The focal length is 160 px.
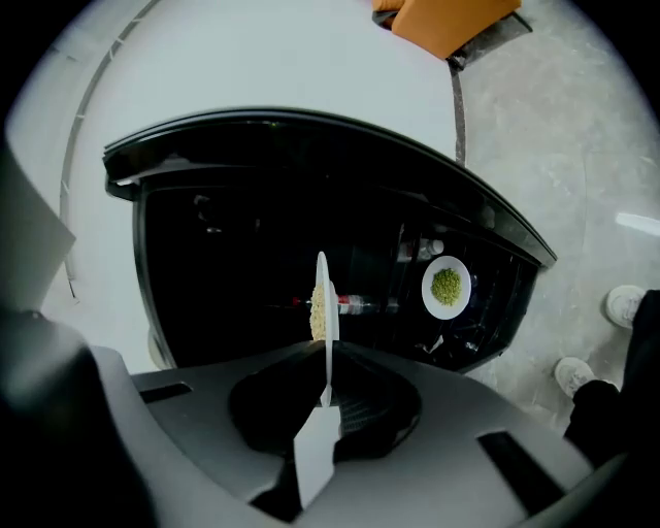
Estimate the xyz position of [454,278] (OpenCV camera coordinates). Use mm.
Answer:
(280, 32, 302)

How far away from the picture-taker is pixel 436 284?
353 mm

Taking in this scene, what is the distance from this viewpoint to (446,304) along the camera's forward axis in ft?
1.042

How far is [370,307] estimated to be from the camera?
1.630 ft

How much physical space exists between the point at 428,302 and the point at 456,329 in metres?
0.218

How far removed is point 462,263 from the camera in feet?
0.928

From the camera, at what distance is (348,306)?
1.551 ft

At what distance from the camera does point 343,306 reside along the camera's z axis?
0.469 m

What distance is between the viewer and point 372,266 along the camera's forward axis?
1.658 ft

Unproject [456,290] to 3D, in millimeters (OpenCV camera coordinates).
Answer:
(279, 57, 292)

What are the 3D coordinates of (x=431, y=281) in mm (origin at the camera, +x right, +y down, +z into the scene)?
(268, 43, 375)

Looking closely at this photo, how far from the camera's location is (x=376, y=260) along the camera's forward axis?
50.0cm

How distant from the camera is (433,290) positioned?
0.364 m
